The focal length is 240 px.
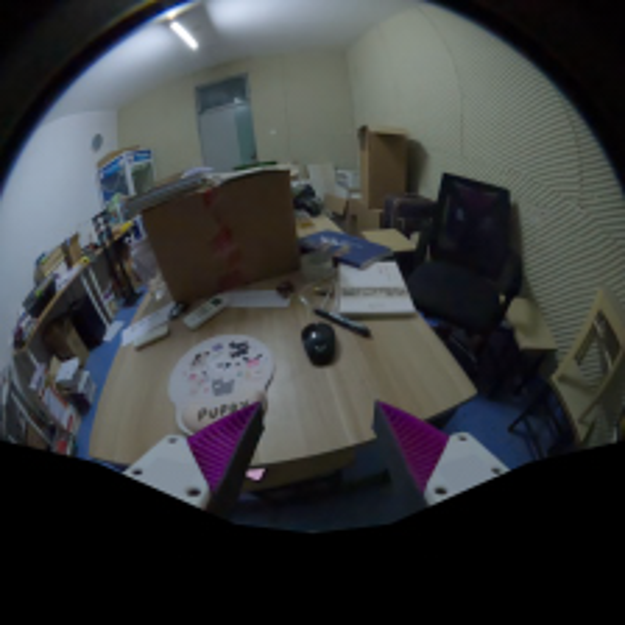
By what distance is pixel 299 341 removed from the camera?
508 mm

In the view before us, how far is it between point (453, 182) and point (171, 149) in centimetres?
395.7

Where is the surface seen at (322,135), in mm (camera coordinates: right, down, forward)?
(148, -2796, 3121)

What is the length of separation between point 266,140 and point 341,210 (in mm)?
1763

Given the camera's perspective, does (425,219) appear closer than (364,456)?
No

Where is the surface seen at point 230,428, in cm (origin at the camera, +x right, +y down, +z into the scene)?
(-4.5, 6.4, 11.7)

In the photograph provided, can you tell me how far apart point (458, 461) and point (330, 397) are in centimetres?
33.1

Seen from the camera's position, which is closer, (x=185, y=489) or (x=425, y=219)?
(x=185, y=489)

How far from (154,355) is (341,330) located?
18.11 inches

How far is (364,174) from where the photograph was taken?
2.11 m

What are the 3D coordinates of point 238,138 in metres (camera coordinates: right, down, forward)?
(-1.151, -2.690, 2.932)

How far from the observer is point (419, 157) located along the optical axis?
179.3 cm

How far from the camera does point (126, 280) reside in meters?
2.21

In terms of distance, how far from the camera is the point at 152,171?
9.072 feet

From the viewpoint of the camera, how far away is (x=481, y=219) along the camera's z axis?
3.492 ft

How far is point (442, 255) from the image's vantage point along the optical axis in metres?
1.30

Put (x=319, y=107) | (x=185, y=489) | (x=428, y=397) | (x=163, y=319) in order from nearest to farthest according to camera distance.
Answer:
(x=185, y=489) < (x=428, y=397) < (x=163, y=319) < (x=319, y=107)

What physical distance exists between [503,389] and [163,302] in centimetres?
175.2

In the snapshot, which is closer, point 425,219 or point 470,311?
point 470,311

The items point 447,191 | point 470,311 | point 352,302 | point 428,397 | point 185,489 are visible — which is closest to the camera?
point 185,489

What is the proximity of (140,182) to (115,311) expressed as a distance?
2337 mm

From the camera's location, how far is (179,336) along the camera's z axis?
1.831ft

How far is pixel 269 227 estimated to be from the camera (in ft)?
2.10
